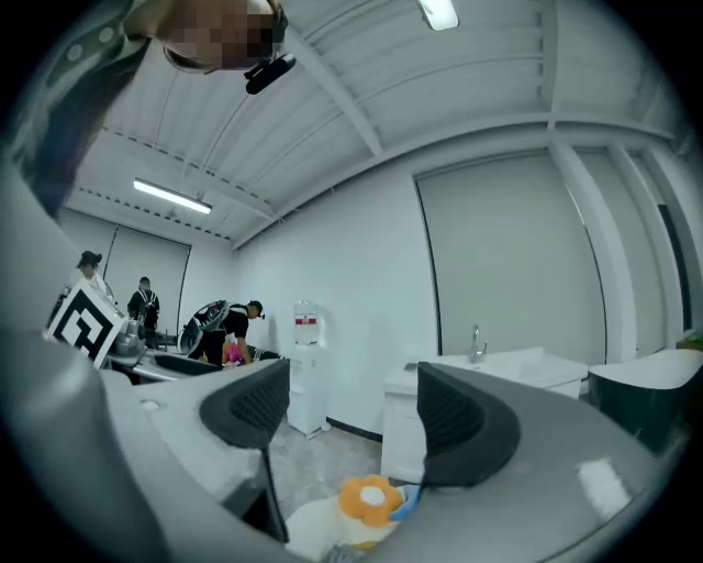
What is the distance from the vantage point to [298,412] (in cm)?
128.6

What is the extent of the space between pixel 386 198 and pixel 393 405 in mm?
1678

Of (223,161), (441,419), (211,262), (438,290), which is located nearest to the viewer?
(441,419)

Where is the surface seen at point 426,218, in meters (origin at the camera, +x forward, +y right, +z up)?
(1.393, 0.691, 0.587)

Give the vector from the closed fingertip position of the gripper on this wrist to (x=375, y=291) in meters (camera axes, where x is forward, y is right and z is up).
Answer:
(1.322, 0.215, -0.029)

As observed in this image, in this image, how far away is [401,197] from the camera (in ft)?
4.780

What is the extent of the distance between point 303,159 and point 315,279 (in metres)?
1.410

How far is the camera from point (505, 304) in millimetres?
949

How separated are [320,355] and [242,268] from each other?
272.1 cm

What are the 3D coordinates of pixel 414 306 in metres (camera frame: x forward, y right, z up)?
(1.230, 0.489, -0.183)

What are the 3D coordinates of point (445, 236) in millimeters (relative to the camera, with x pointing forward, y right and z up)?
(1279, 800, 386)

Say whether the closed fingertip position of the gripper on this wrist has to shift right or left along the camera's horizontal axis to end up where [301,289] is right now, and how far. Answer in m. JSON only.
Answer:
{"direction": "left", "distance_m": 0.585}

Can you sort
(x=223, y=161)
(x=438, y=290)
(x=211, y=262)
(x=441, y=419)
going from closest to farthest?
(x=441, y=419)
(x=438, y=290)
(x=223, y=161)
(x=211, y=262)

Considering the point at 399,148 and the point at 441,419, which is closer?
the point at 441,419

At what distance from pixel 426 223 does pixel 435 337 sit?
956 mm

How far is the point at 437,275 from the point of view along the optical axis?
49.70 inches

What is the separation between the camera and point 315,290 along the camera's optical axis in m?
1.812

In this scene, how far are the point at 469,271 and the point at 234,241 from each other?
14.743ft

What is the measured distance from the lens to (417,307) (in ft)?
3.988

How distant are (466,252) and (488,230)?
0.273 meters

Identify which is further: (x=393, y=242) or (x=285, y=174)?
(x=285, y=174)

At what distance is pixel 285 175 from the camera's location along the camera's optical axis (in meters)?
1.836

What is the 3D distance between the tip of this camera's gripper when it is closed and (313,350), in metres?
1.512

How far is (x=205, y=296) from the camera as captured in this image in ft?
9.364

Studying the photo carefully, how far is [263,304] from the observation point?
93.81 inches

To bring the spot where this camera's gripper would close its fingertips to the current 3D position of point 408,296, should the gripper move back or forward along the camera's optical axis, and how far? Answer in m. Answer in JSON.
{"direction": "forward", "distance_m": 1.166}

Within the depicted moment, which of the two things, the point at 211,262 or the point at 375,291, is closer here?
the point at 375,291
